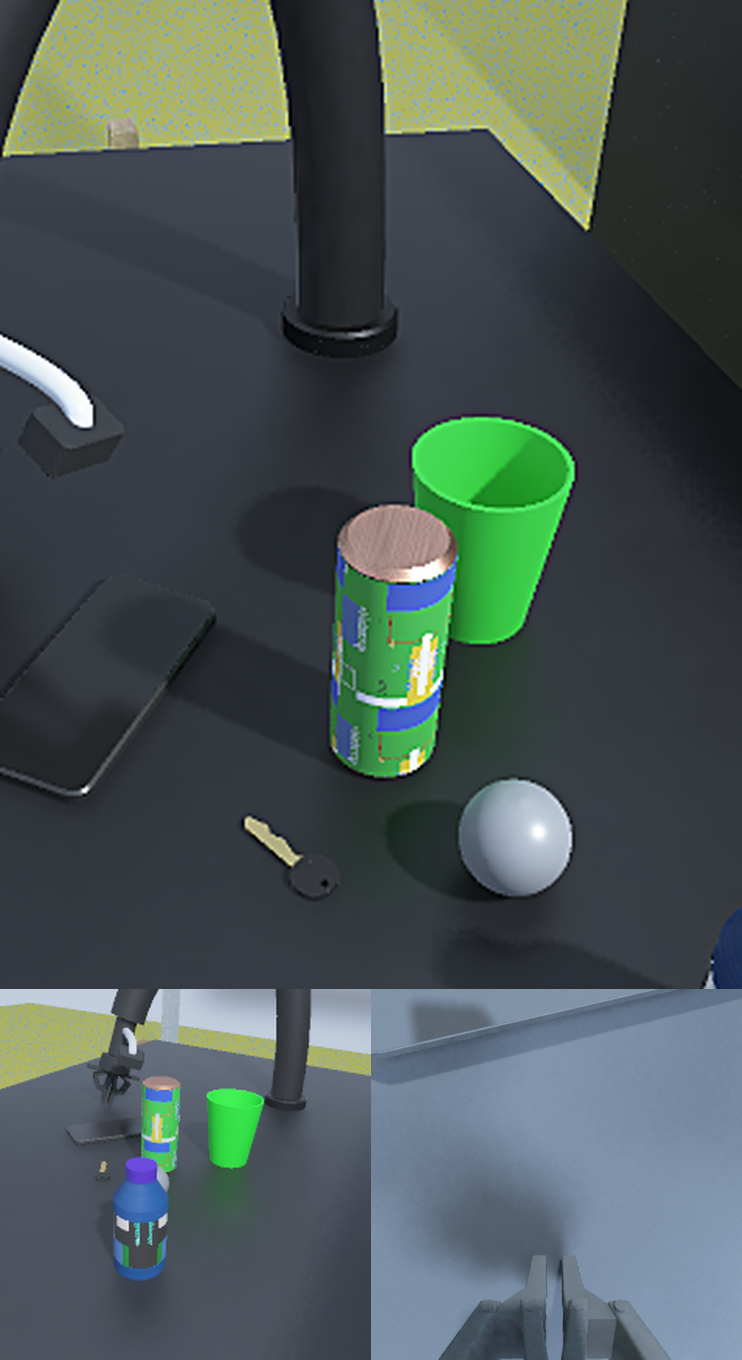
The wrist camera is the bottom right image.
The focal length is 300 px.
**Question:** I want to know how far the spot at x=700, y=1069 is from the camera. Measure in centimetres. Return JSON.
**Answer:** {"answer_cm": 12.3}

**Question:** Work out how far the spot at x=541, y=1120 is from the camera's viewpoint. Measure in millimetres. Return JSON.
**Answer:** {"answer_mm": 112}

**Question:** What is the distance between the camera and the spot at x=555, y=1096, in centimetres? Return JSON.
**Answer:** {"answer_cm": 11.0}

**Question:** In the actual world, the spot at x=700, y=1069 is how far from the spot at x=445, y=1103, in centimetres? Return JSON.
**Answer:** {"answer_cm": 10.1}

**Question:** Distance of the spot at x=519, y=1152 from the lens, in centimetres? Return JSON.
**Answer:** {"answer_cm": 11.4}

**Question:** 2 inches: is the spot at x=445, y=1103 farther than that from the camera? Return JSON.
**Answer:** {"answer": true}

